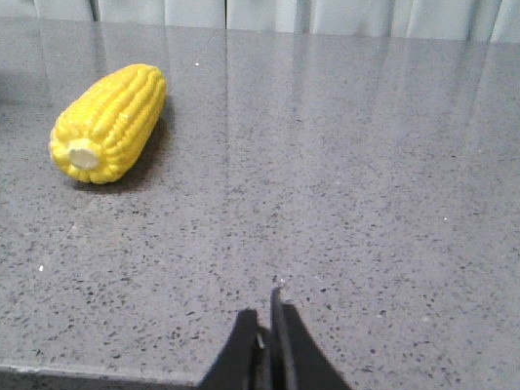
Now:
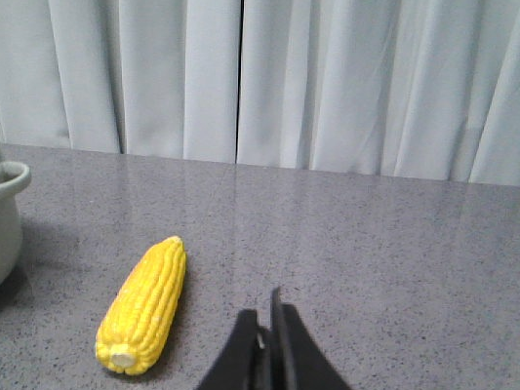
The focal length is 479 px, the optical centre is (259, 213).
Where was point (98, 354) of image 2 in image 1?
[53, 154]
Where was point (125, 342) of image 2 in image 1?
[85, 136]
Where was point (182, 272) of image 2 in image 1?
[161, 92]
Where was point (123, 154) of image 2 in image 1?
[96, 21]
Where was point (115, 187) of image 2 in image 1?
[86, 45]
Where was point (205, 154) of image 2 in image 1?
[190, 19]
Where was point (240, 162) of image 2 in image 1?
[230, 27]
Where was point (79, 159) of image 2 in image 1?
[46, 25]
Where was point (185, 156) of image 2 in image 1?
[167, 22]
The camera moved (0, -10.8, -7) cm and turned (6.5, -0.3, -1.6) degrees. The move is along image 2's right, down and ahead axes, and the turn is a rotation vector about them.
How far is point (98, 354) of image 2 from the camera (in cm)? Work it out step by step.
In image 1: (53, 154)
Lens distortion: small
Corrected for the turn = (53, 154) rotated by (-6.5, 0.3, 1.6) degrees = (59, 203)
Shift in y = 203 - 354 = -151 px
Pixels from centre = 203 - 213 = -10 px
Depth = (focal length · move down - pixels from centre · move ahead) / shift = (479 · (-10.8) - (-10) · (-7)) / (-151) = (-5173.2 - 70) / (-151) = -5243.2 / (-151) = 34.7 cm
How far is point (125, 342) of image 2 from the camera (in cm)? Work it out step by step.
In image 1: (85, 136)
Lens distortion: small
Corrected for the turn = (85, 136) rotated by (-6.5, 0.3, 1.6) degrees = (91, 186)
Shift in y = 186 - 342 = -156 px
Pixels from centre = 186 - 213 = -27 px
Depth = (focal length · move down - pixels from centre · move ahead) / shift = (479 · (-10.8) - (-27) · (-7)) / (-156) = (-5173.2 - 189) / (-156) = -5362.2 / (-156) = 34.4 cm
